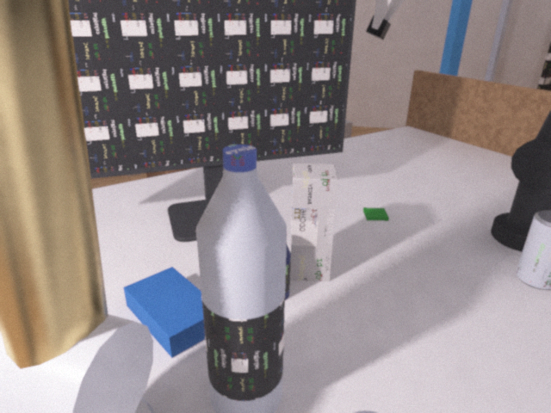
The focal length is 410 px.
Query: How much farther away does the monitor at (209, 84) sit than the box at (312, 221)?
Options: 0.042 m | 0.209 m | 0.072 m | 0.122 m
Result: 0.122 m
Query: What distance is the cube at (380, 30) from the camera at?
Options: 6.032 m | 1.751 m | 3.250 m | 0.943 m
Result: 0.943 m
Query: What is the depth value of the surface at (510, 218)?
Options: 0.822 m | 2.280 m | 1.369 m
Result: 0.822 m
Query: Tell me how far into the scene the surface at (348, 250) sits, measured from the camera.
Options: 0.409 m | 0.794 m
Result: 0.794 m
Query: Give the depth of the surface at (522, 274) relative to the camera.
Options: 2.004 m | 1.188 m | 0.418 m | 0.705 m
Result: 0.705 m
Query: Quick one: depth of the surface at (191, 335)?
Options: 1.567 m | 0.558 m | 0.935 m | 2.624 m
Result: 0.558 m
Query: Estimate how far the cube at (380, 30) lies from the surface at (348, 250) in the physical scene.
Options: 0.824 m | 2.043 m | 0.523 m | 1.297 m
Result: 0.523 m
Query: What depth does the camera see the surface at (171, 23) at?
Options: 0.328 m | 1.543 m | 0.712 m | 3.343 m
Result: 0.712 m
